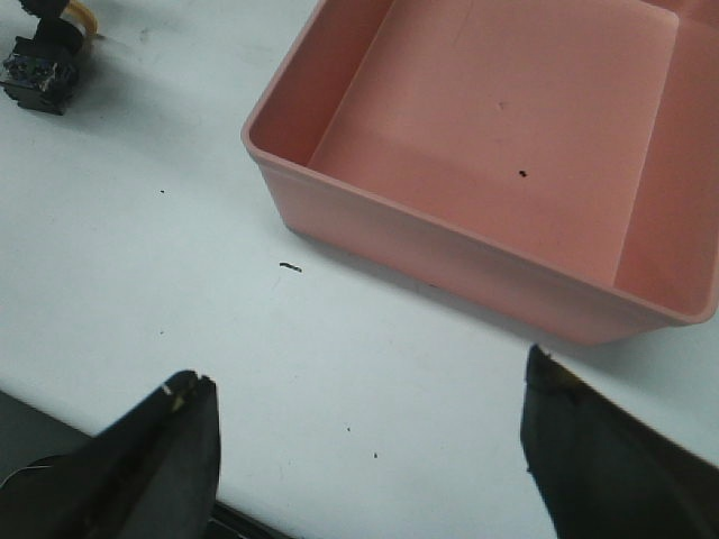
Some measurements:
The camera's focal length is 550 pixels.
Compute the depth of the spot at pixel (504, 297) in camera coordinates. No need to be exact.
13 in from the camera.
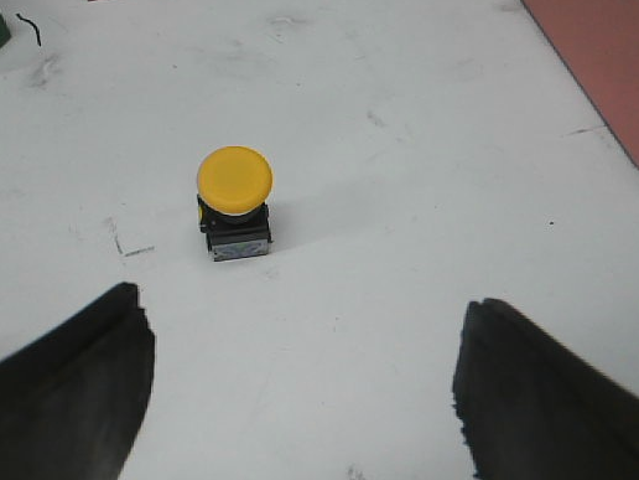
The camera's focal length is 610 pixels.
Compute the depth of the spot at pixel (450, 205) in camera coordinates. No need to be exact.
15 in from the camera.
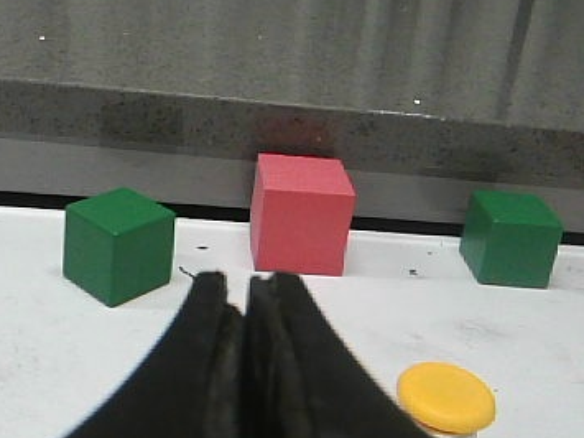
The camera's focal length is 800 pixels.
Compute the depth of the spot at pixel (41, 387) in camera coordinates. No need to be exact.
16 in from the camera.
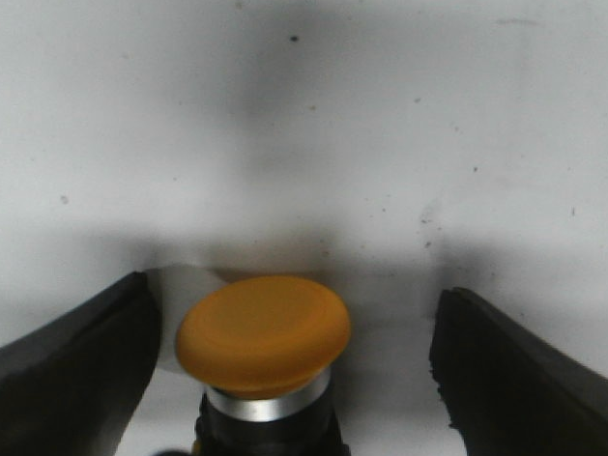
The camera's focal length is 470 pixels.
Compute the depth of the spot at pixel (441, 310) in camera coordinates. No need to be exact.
4 in from the camera.
